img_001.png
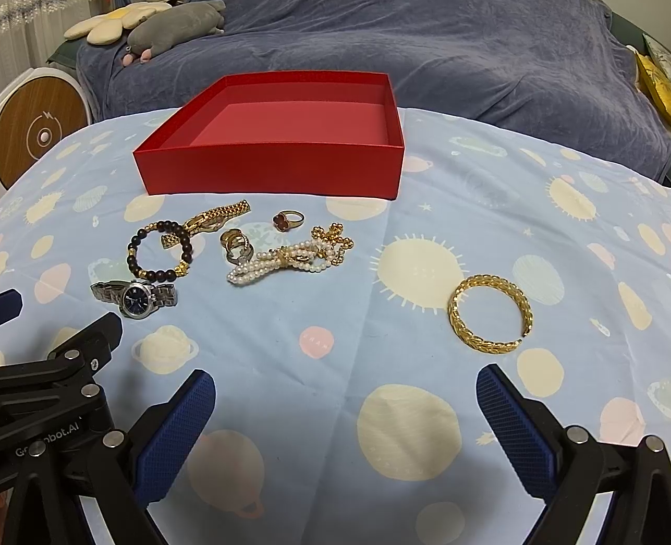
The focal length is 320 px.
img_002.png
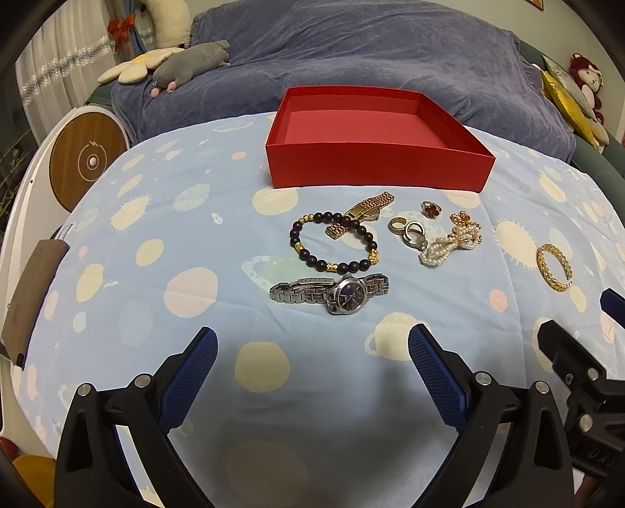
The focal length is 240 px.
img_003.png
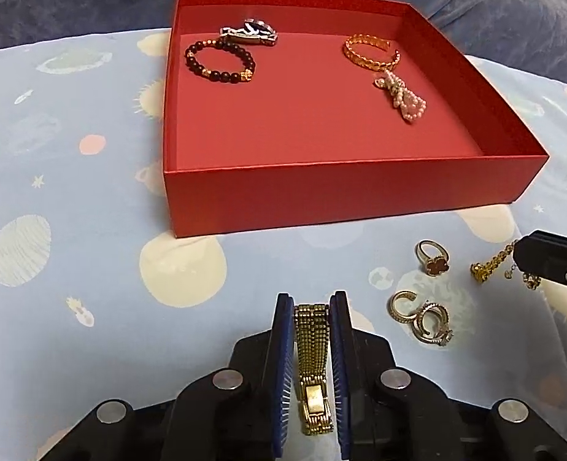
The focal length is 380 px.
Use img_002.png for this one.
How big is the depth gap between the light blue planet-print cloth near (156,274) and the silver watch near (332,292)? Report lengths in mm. Around 33 mm.
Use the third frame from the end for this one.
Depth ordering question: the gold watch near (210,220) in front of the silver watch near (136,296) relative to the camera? No.
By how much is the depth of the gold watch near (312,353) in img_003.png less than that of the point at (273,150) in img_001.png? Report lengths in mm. 112 mm.
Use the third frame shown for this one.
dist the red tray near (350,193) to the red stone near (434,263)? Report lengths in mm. Around 63 mm.
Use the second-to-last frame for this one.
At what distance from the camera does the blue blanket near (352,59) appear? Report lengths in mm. Around 741 mm.
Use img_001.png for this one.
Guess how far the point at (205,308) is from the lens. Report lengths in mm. Around 189 mm.
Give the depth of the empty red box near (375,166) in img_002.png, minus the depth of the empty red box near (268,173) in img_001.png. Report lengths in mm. -39 mm.
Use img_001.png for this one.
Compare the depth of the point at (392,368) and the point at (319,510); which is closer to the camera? The point at (319,510).
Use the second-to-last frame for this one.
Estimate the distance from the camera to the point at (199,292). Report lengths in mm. Around 168 mm.
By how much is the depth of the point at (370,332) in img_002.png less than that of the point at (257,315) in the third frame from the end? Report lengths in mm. 42 mm.
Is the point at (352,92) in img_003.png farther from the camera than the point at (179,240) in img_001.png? Yes.
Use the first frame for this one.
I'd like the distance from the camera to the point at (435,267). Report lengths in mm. Around 213 mm.
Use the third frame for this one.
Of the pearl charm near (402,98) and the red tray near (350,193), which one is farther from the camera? The pearl charm.
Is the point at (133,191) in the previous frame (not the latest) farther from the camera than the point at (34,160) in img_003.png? Yes.
